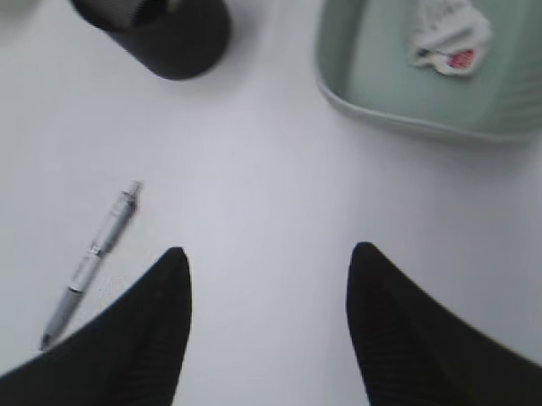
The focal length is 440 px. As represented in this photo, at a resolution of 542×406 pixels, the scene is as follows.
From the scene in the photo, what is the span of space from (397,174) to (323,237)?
7.1 centimetres

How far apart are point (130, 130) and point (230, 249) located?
12.3 centimetres

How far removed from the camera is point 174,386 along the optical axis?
0.108 metres

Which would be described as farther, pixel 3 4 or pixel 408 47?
pixel 3 4

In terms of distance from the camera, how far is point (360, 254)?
4.38 inches

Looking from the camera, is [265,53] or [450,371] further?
[265,53]

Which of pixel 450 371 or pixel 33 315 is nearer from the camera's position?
pixel 450 371

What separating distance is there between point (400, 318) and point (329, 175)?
250 mm

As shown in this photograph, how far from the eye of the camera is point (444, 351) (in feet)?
0.237

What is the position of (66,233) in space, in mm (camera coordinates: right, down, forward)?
(-161, 24, 351)

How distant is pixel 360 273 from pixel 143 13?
311 mm

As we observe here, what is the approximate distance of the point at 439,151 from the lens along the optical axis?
1.052ft

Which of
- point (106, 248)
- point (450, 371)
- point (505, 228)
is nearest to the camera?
point (450, 371)

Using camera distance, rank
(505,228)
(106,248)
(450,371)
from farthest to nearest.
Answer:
(106,248) → (505,228) → (450,371)

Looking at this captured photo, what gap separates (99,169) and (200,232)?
0.094 meters

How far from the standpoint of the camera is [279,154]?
33.4cm

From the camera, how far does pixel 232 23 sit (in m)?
0.339

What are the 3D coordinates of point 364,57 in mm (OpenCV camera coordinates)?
(70, -110, 329)

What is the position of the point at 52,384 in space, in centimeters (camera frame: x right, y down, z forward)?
(-3.1, 2.6, 6.4)

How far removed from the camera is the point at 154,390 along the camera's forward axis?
0.296 feet

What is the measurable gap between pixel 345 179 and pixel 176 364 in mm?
241

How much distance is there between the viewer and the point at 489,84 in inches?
12.48

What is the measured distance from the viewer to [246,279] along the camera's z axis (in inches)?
13.23
